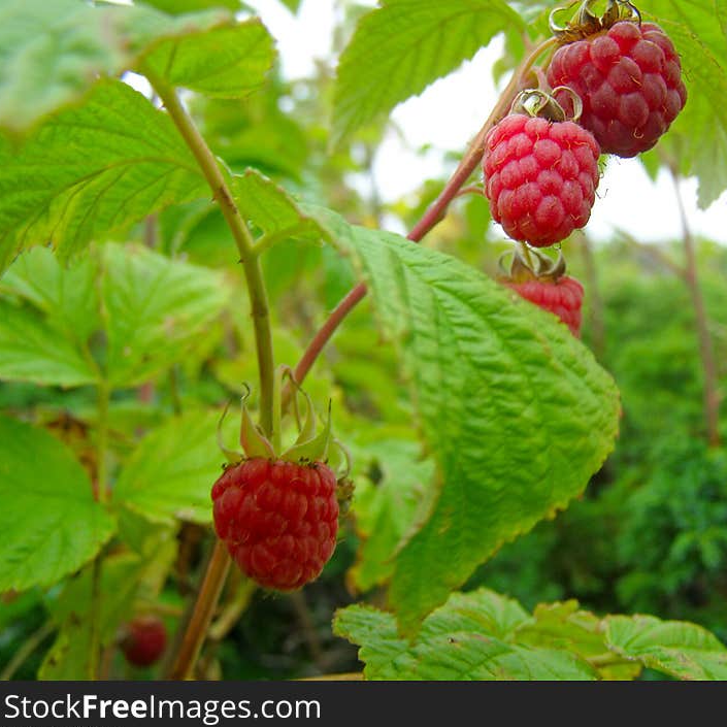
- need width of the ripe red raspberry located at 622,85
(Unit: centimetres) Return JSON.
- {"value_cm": 1.8}
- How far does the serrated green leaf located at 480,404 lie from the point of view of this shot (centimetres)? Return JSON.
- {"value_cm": 15.4}
